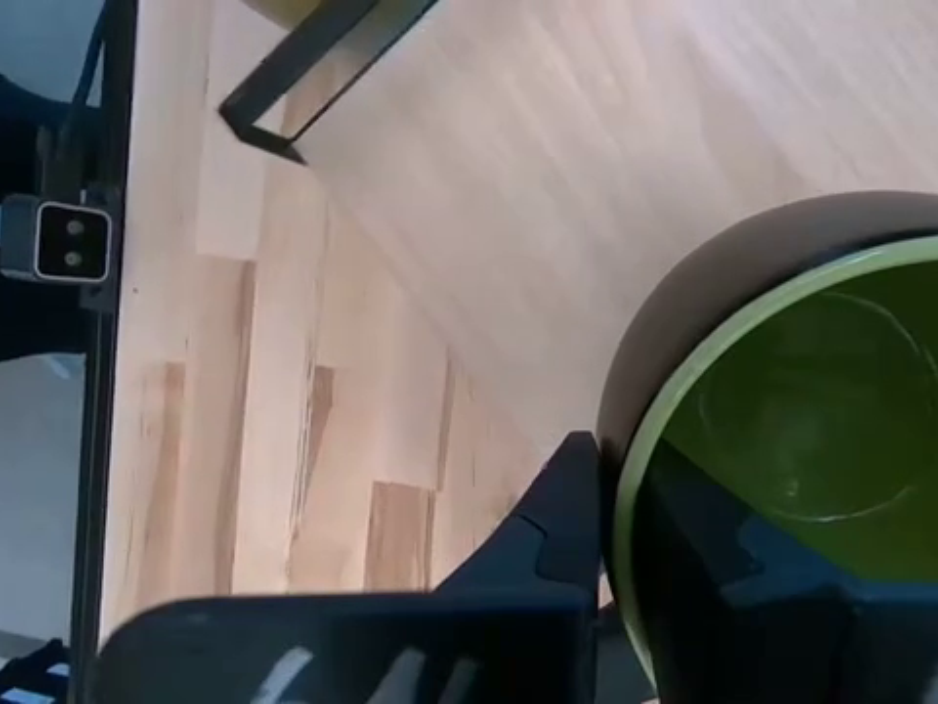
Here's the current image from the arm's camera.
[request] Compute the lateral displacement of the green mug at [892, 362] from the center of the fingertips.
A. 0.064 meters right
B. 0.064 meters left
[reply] A
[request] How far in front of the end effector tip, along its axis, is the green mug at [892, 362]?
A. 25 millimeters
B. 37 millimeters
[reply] B
